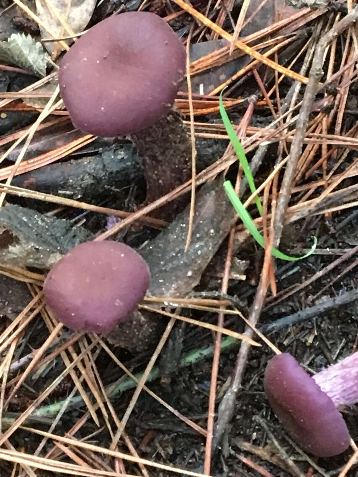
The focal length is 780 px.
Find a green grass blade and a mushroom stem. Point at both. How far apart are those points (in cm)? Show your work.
Green grass blade: at (238, 150), depth ≈ 22.2 cm
Mushroom stem: at (164, 158), depth ≈ 23.1 cm
Offset in the image plane ≈ 2.1 cm
Depth offset = 23.1 − 22.2 = 0.9 cm
Straight-line distance = √(offset in the image plane² + depth offset²) = √(2.1² + 0.9²) = 2.3 cm
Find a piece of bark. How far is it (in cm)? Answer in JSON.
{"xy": [179, 261], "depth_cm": 23.3}
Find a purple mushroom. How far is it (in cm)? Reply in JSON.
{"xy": [132, 94], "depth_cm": 19.5}
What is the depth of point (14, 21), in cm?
25.9
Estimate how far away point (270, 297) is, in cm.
24.0
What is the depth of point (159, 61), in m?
0.198
